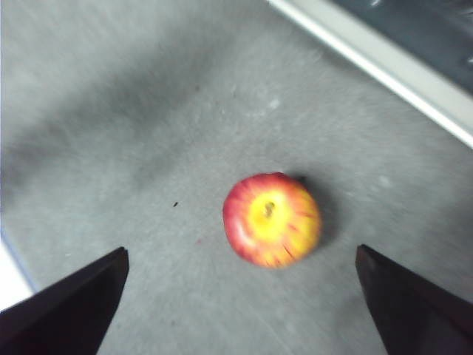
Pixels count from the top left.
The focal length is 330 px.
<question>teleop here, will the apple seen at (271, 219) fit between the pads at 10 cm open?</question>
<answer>yes</answer>
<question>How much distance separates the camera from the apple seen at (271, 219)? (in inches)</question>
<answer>about 9.2 in</answer>
